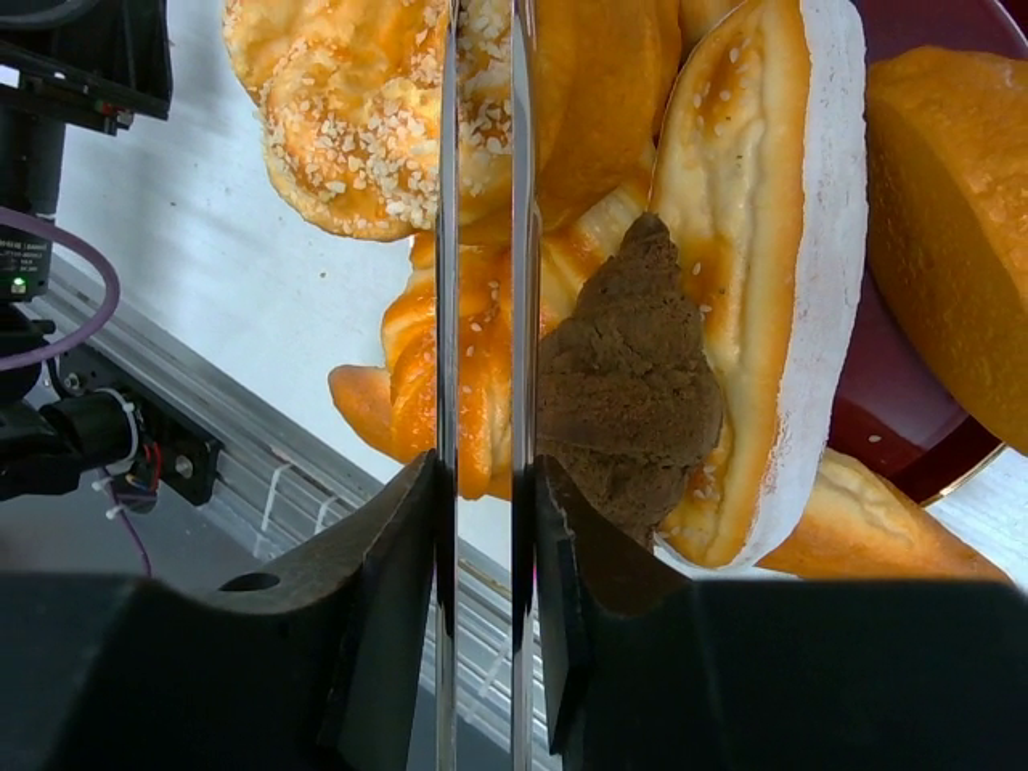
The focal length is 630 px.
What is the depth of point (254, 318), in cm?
45.7
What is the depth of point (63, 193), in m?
0.52
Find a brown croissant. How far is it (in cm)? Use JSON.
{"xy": [405, 432], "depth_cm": 26.7}
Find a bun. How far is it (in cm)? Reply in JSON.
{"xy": [948, 111], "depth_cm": 19.0}
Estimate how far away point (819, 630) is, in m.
0.03
